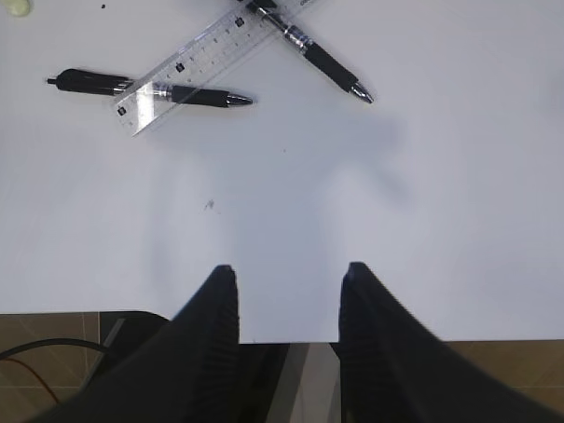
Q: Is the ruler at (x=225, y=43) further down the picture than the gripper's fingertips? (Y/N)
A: N
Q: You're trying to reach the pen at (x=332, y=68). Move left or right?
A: right
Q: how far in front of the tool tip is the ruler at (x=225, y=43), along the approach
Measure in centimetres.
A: 21.5 cm
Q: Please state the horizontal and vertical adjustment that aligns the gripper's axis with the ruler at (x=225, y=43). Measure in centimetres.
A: 3.6 cm left, 3.1 cm up
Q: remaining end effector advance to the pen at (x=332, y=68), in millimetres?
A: 198 mm
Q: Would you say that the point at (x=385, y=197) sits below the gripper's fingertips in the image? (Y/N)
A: N
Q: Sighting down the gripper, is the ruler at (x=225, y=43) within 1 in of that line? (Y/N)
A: N
